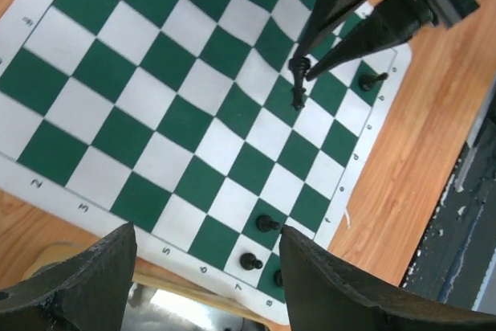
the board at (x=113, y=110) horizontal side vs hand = left
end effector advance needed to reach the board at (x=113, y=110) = 13.8 cm
